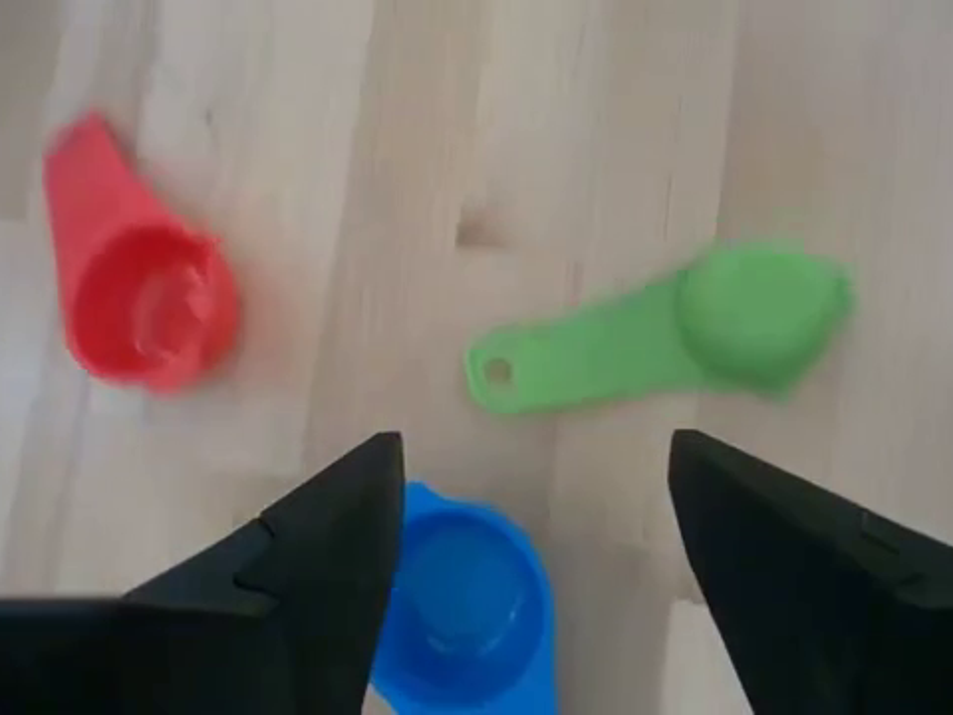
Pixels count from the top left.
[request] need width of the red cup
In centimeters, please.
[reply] 5.6
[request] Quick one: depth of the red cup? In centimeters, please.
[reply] 25.7
